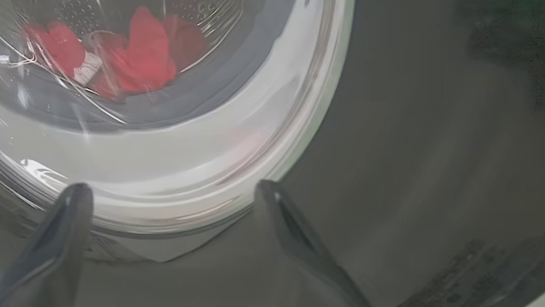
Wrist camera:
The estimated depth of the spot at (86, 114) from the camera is 37.3 cm.
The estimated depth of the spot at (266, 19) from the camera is 36.2 cm.
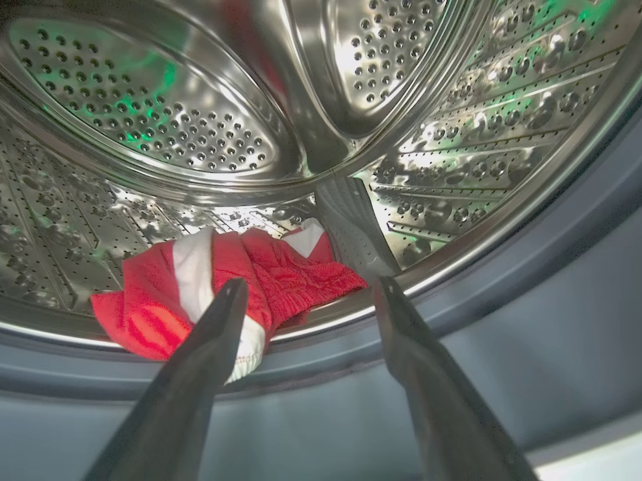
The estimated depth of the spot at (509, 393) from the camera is 11.9 cm.
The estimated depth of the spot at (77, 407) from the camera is 15.3 cm.
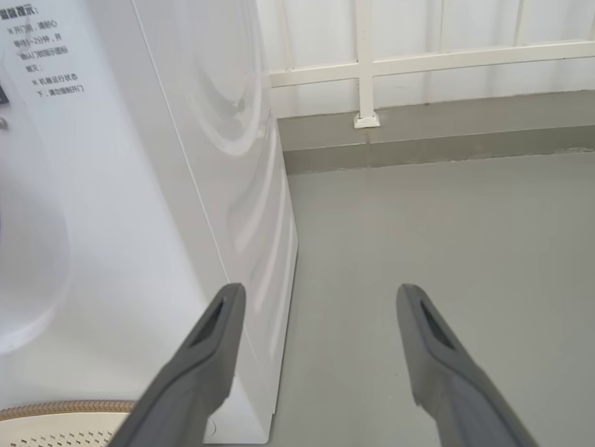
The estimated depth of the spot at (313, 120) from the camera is 111.5 cm.
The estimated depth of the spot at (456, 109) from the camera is 104.1 cm.
